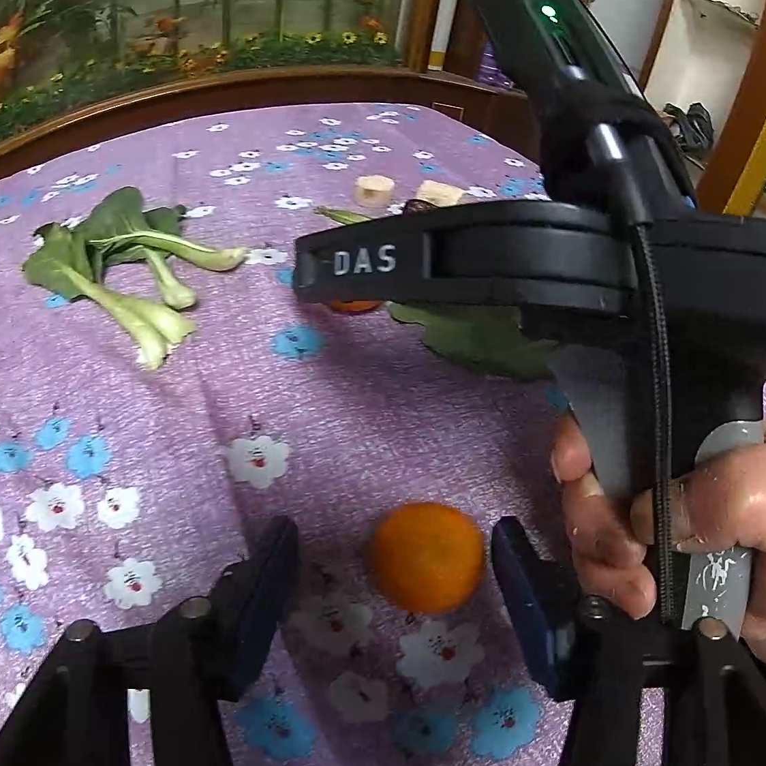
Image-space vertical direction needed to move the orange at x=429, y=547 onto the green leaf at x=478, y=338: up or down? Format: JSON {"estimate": "up"}
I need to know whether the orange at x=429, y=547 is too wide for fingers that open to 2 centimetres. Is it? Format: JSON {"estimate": true}
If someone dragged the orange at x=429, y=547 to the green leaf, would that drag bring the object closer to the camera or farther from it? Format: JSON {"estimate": "farther"}
